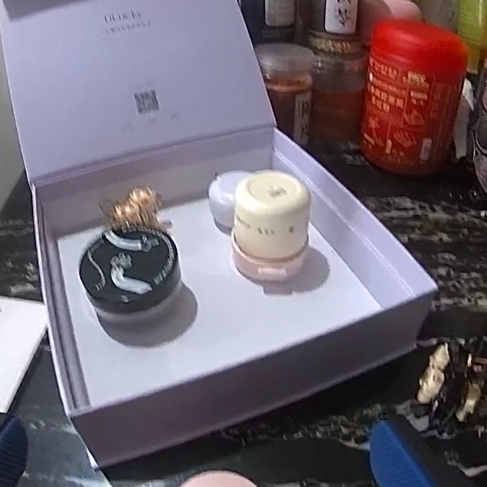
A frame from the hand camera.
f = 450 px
Q1. Let's figure out how wide the black-lidded jar at <131, 274> is. In centimeters, please. Return JSON.
A1. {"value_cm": 6.6}

Q2. Give me the range from the camera to the lilac gift box. In centimeters, please. Return JSON.
A2. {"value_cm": 35.7}

Q3. The black-lidded jar at <131, 274> to the lilac gift box at <135, 81>, how far? In centimeters, please. Return JSON.
A3. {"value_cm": 18.3}

Q4. distance from camera to the black-lidded jar at <131, 274>? In centimeters, please. Return JSON.
A4. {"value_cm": 28.6}

